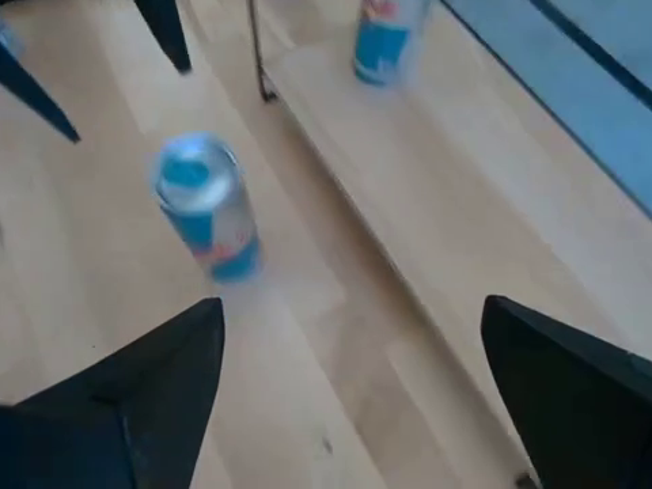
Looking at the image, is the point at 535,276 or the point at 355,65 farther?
the point at 355,65

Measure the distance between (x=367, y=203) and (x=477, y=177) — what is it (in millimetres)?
94

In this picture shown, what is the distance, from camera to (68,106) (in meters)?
0.429

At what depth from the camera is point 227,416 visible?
1.051 ft

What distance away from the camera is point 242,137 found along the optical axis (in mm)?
422

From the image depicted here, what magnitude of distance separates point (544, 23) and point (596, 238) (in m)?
1.661

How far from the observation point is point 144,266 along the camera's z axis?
1.194 ft

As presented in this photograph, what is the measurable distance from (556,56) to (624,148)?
16.39 inches

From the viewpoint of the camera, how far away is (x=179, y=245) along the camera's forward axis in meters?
0.374

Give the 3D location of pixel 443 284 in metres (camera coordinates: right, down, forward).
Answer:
(0.085, 0.029, 0.323)

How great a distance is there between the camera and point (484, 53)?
0.421 metres

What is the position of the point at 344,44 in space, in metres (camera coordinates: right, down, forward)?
(0.017, -0.190, 0.419)

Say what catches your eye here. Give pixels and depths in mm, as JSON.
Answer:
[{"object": "silver-and-blue canned beverage", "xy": [204, 204], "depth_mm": 241}, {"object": "shelf", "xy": [474, 177], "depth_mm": 363}]

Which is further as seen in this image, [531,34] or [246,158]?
[531,34]

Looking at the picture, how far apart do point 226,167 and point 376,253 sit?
174mm

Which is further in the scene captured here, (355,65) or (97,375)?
(355,65)

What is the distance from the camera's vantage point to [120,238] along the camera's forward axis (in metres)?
0.373

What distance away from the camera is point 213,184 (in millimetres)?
243
